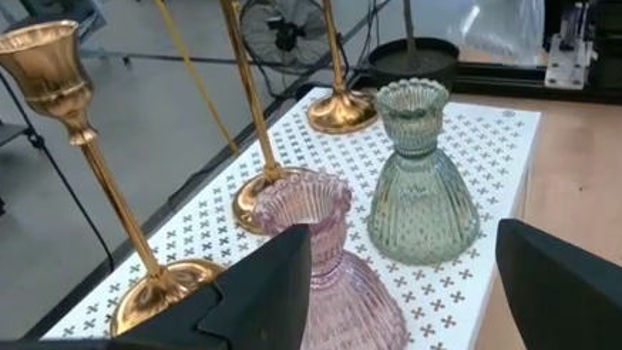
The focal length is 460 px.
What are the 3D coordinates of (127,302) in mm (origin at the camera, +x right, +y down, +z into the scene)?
(-101, 70, 269)

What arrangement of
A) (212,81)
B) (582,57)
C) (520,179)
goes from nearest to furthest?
(520,179), (582,57), (212,81)

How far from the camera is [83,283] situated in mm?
1765

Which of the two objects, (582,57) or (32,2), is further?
(32,2)

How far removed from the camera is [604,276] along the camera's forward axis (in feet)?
0.23

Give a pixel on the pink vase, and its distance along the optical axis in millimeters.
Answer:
(325, 280), 195 millimeters

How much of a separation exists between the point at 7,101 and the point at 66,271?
5.797 ft

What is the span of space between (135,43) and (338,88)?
12.776 feet

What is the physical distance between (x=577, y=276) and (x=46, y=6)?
4127 mm

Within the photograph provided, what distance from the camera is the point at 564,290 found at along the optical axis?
0.07 m

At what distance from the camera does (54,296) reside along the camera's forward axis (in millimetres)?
1737

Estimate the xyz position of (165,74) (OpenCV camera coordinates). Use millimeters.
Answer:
(-991, -696, 3270)

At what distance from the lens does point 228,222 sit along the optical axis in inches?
12.69

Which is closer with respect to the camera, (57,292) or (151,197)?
(57,292)

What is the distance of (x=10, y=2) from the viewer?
369.4cm

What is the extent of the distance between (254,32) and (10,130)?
144.4cm

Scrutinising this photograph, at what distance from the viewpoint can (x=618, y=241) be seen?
403 mm

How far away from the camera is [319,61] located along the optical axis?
2663 mm
